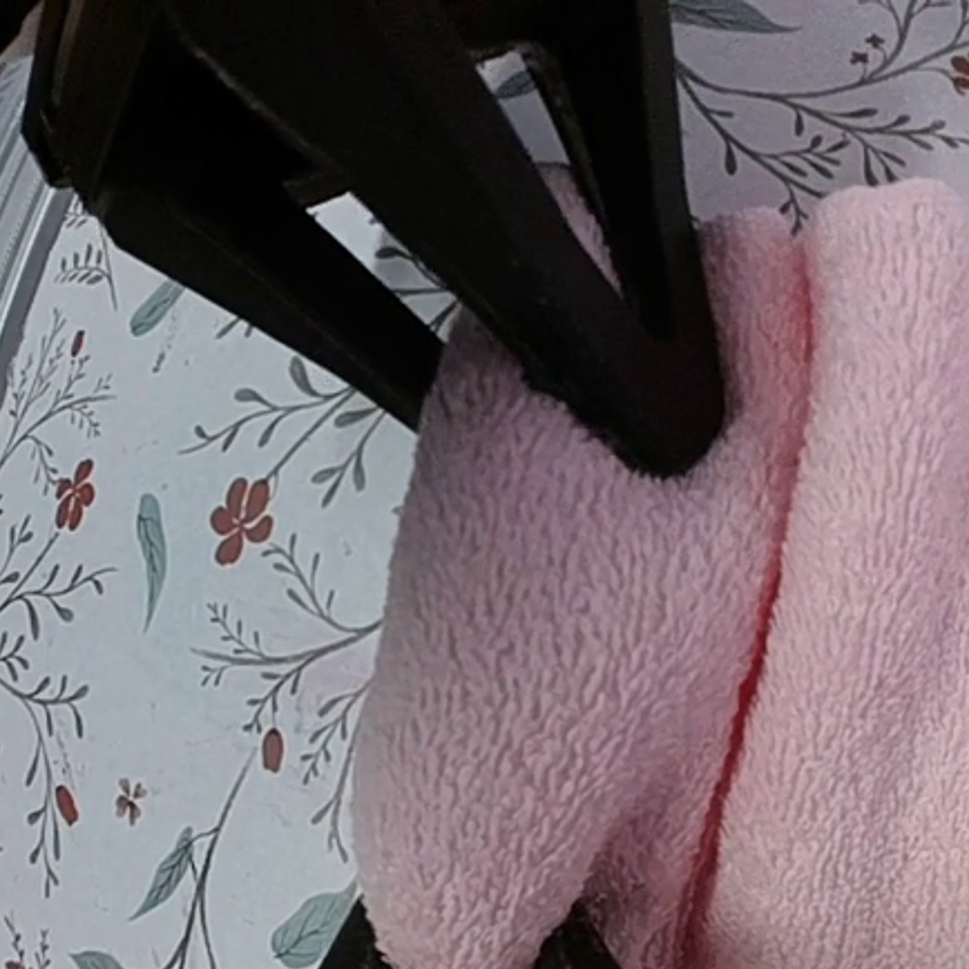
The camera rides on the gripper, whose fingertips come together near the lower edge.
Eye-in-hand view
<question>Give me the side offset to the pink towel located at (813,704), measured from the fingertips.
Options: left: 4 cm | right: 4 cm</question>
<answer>right: 4 cm</answer>
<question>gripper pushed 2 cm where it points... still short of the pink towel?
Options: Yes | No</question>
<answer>No</answer>
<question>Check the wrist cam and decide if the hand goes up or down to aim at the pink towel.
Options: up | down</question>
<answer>up</answer>
